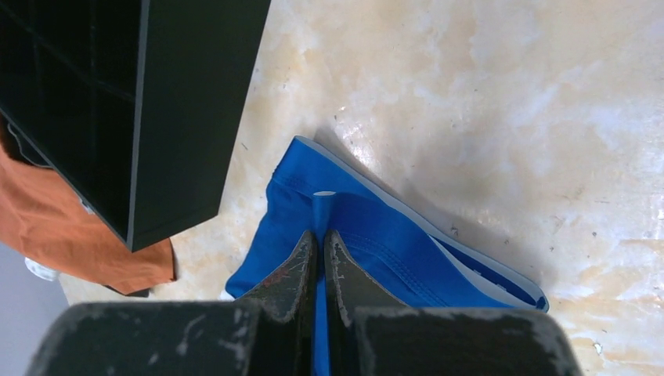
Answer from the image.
> Which one's further back, the spot at (630, 88) or the spot at (444, 156)?
spot at (444, 156)
> From the camera's point of view, is the spot at (628, 261) or the spot at (284, 130) farther away?
spot at (284, 130)
> From the camera, how far is the spot at (476, 278)? [inches] Leave out the unit.
6.5
> How far is the spot at (53, 290) from where the picture was taken? [inches] Leave out the unit.
25.5
> How far off is the spot at (601, 198) from whoever took this picture? [inches] Leave out the unit.
5.6
> Between the spot at (476, 278) and the spot at (628, 261), how far is it? [inches] Leave out the unit.
2.4
